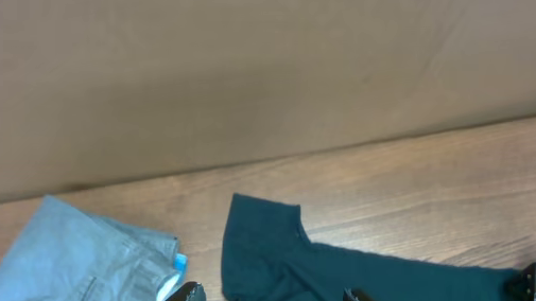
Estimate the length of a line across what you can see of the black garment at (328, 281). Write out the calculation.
True size ≈ 47.4 cm
Edges: (223, 281), (503, 281)
Size in the image = 503 − 223 = 280 px
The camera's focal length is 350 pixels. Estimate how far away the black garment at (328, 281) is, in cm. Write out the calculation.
Depth = focal length × true size / size in the image = 350 × 47.4 / 280 = 59.2 cm
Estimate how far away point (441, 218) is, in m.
0.645
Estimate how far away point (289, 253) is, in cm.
60.0
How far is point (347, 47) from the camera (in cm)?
46.9
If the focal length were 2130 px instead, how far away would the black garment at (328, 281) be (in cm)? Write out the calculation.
Depth = focal length × true size / size in the image = 2130 × 47.4 / 280 = 360.6 cm
